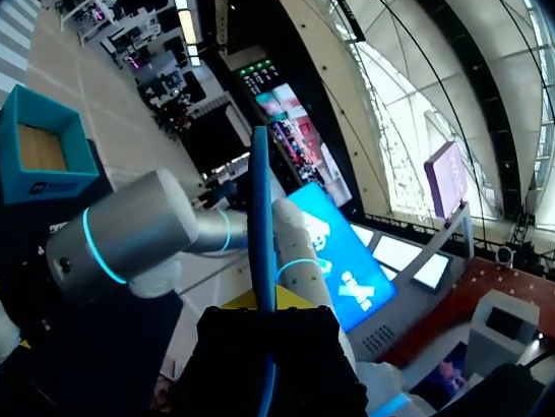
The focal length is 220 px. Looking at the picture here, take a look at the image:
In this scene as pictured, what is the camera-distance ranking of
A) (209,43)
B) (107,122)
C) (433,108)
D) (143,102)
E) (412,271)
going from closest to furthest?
(412,271), (107,122), (433,108), (143,102), (209,43)

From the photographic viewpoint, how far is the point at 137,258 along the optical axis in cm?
18.0

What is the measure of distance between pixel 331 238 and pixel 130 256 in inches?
54.32

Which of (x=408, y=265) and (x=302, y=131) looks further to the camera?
(x=302, y=131)

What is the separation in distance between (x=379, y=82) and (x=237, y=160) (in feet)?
18.51

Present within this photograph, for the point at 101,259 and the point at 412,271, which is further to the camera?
the point at 412,271

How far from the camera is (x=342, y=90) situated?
5.98m

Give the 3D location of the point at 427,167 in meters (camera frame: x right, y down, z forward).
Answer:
(1.391, -0.369, 1.614)

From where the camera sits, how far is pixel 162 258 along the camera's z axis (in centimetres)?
20.0

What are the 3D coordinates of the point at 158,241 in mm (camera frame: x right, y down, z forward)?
(-117, 33, 187)

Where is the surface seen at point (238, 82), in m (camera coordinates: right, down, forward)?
(-1.390, -4.540, 6.750)

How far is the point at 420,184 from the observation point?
493.1 centimetres

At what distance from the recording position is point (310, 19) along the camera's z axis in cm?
487.2

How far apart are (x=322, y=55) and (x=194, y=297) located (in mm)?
7202

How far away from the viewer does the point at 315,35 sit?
517.1 cm

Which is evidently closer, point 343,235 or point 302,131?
point 343,235

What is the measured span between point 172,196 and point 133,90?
676.1 cm

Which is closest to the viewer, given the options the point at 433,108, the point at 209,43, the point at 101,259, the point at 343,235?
the point at 101,259

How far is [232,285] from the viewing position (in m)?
4.55

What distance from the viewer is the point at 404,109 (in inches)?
194.45

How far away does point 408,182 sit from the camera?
540.6 cm

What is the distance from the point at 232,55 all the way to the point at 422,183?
763.1cm

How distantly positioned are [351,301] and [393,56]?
636.6cm
